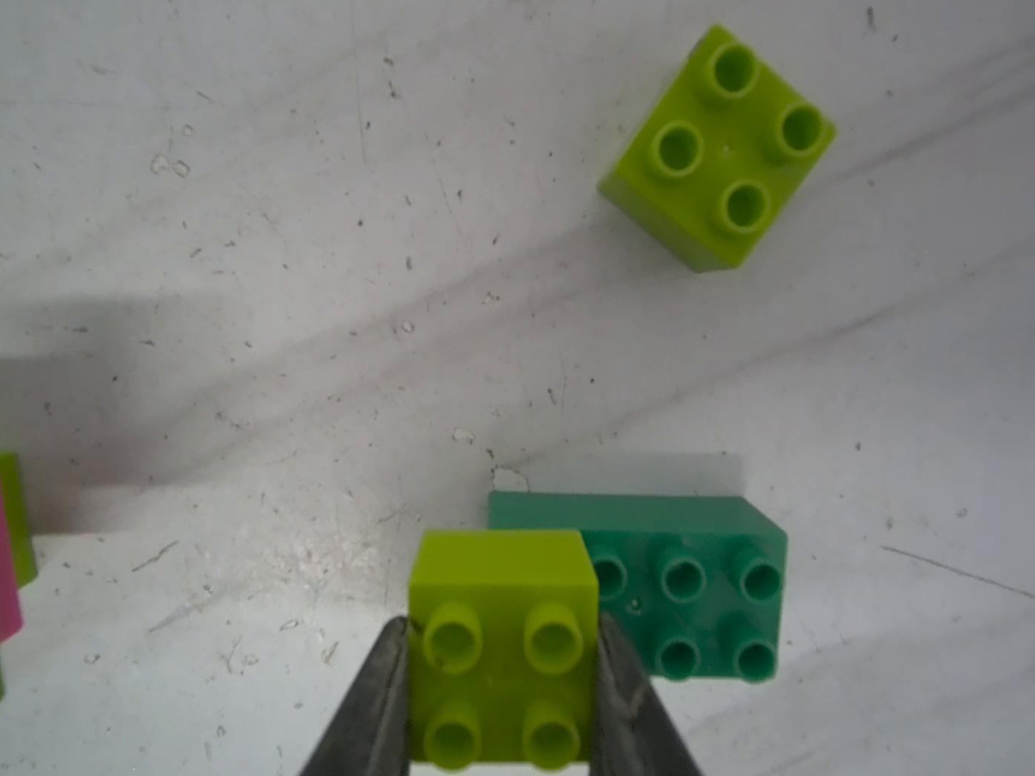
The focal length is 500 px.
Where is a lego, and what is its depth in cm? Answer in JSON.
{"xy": [714, 163], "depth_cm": 9.5}
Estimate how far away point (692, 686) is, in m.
0.13
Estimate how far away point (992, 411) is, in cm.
11.9
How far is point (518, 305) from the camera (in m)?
0.12
